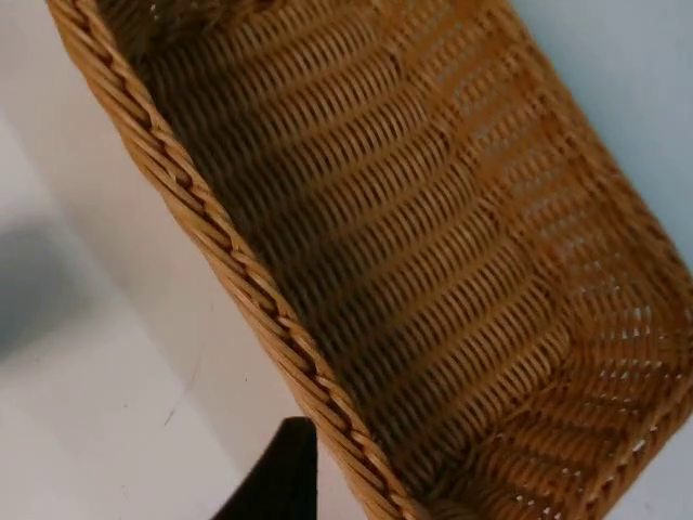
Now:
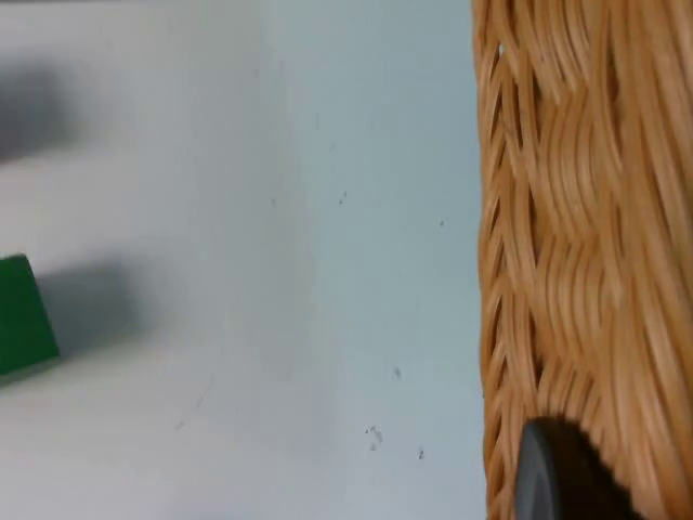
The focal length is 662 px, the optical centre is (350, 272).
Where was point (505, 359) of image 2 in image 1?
moved
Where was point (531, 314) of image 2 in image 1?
moved
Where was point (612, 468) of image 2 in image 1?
on the gripper
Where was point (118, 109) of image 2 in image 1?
out of view
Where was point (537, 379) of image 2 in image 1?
moved
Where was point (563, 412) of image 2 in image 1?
moved
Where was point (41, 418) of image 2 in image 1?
out of view
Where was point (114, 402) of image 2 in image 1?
[81, 398]
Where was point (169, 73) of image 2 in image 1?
out of view
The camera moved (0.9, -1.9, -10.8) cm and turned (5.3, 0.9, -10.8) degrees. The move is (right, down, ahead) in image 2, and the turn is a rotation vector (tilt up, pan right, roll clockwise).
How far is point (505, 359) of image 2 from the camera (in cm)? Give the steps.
In image 1: it moved, so can't triangulate
Depth ~ 12.9 cm
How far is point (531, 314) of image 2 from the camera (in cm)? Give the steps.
In image 1: it moved, so can't triangulate
Depth ~ 12.0 cm
